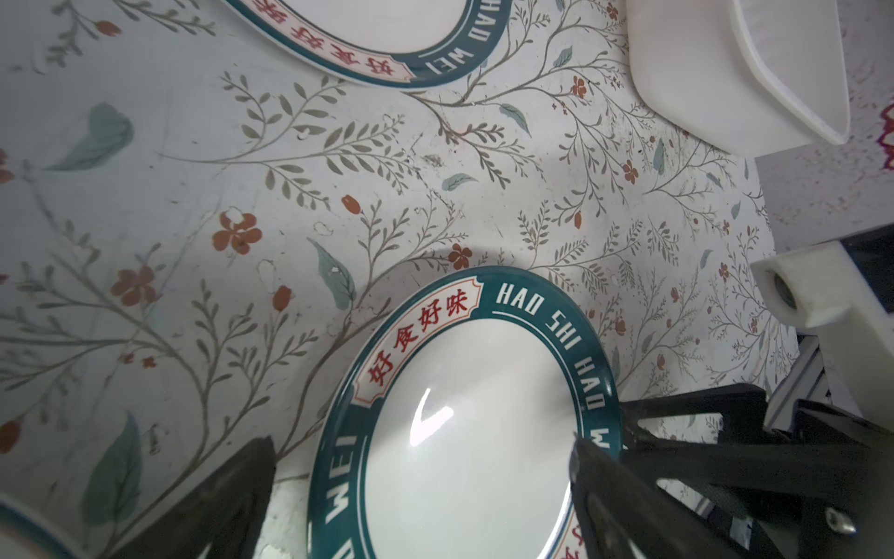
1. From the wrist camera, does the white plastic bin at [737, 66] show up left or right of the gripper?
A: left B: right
B
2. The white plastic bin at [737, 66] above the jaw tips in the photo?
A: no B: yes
B
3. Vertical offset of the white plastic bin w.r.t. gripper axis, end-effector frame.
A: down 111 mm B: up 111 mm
B
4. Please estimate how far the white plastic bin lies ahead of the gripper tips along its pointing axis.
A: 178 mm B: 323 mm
A
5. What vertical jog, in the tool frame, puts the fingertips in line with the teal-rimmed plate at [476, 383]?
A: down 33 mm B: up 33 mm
A
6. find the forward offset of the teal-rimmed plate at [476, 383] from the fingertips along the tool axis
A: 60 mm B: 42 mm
A
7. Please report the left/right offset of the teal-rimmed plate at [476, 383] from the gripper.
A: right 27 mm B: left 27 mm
A
